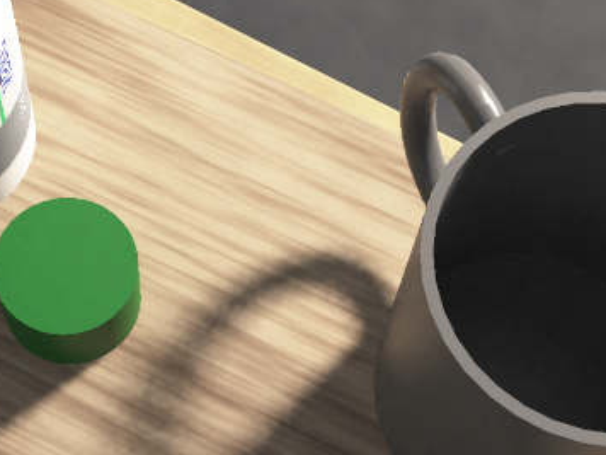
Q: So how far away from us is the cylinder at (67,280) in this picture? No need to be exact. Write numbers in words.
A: forty-five centimetres
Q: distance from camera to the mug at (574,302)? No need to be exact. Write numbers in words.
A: forty-eight centimetres
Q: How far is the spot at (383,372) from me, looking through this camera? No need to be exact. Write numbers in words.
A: forty-five centimetres
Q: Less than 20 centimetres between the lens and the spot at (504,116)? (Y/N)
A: N
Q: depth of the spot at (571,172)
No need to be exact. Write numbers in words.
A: forty-three centimetres
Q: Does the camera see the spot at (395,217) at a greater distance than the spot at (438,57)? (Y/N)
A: Y
